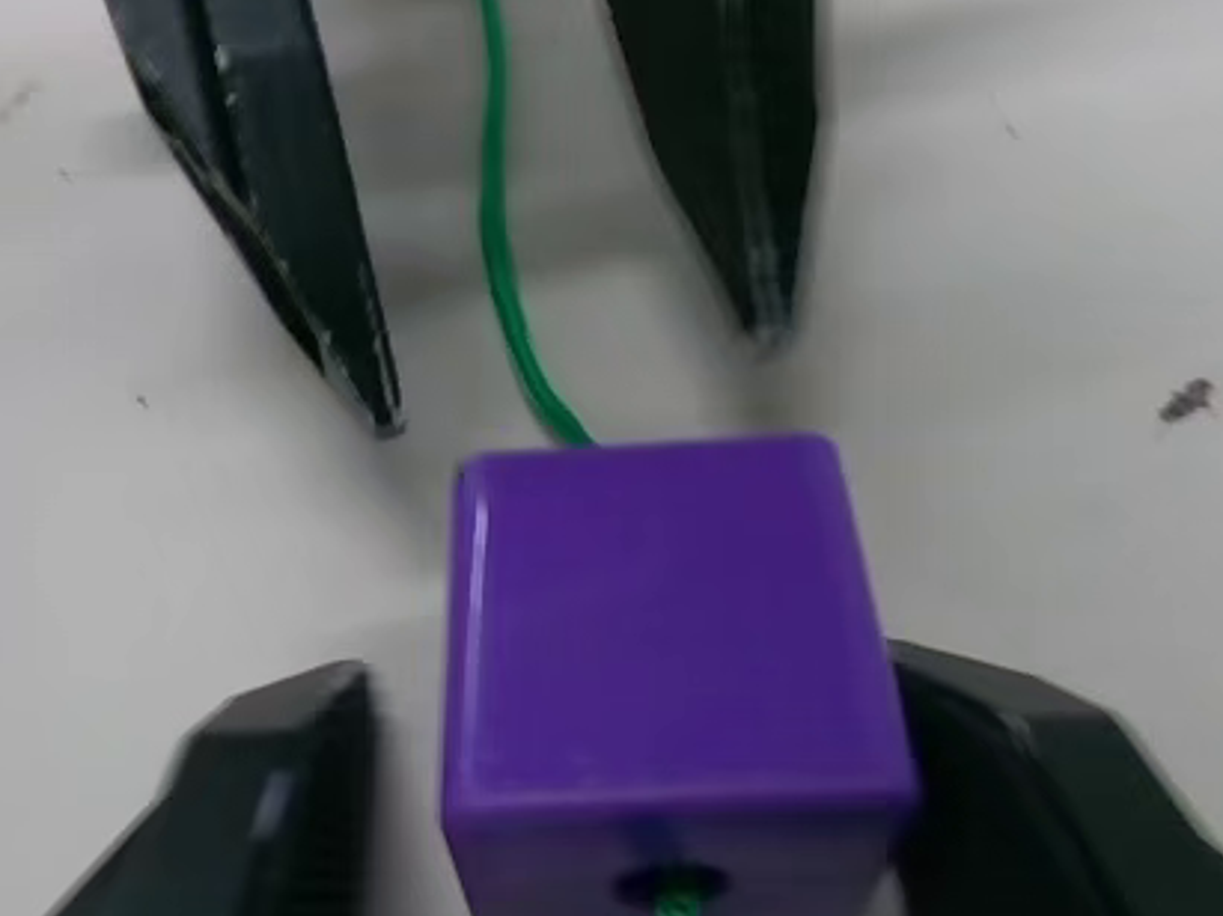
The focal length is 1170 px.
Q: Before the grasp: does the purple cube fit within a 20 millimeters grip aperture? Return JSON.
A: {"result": false}
